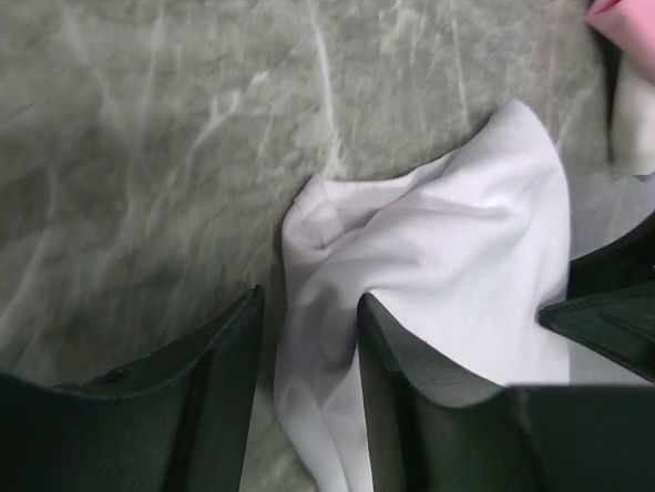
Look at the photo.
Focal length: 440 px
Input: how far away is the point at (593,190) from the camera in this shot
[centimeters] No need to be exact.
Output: 44 centimeters.
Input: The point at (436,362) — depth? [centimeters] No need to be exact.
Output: Roughly 9 centimeters from the viewpoint.
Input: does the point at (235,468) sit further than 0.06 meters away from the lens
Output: yes
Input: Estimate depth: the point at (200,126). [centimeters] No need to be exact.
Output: I'd say 14 centimeters.
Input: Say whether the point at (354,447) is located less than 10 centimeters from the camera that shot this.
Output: no
